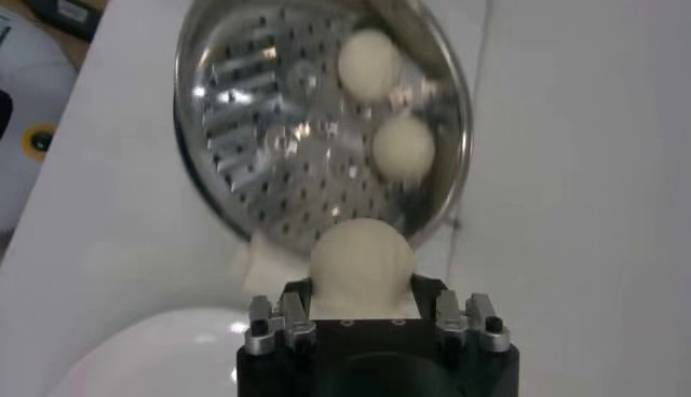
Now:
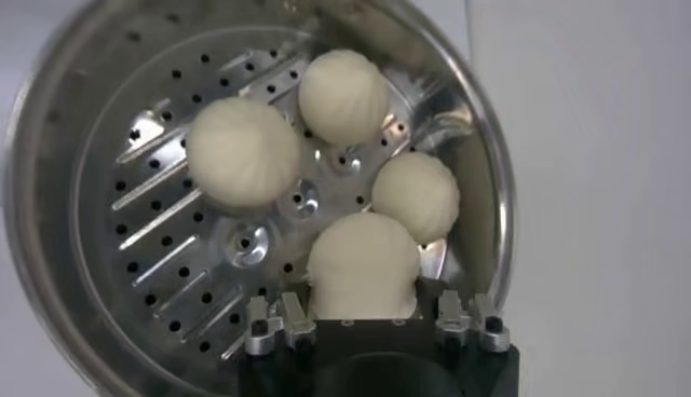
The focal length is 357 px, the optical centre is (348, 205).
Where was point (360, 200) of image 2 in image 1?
[364, 138]
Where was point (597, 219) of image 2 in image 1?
[540, 210]
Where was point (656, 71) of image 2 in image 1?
[614, 112]
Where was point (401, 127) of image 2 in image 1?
[405, 98]
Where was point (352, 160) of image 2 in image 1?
[366, 111]
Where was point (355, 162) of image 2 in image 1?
[368, 113]
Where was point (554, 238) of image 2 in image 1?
[506, 221]
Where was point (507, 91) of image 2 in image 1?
[499, 103]
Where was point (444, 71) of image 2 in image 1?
[443, 63]
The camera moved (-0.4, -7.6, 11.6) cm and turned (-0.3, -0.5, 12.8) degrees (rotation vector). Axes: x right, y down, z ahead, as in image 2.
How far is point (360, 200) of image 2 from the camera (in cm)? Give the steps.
Same point in image 1: (364, 138)
Lens distortion: small
Without the rotation = (364, 138) rotated by (0.3, 0.5, -12.8) degrees = (352, 134)
Shift in y = 134 - 200 = -66 px
Pixels from centre = 134 - 205 = -71 px
Depth = (focal length * move down - pixels from centre * move ahead) / shift = (357 * (-7.6) - (-71) * 11.6) / (-66) = (-2713.2 - (-823.6)) / (-66) = -1889.6 / (-66) = 28.6 cm
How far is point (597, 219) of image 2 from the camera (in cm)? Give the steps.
Same point in image 1: (540, 210)
Lens distortion: small
Without the rotation = (540, 210) rotated by (0.3, 0.5, -12.8) degrees = (540, 165)
Shift in x = 540 - 597 = -57 px
Pixels from centre = 540 - 348 = 192 px
Depth = (focal length * move right - pixels from centre * move ahead) / shift = (357 * (-0.4) - 192 * 11.6) / (-57) = (-142.8 - 2227.2) / (-57) = -2370 / (-57) = 41.6 cm
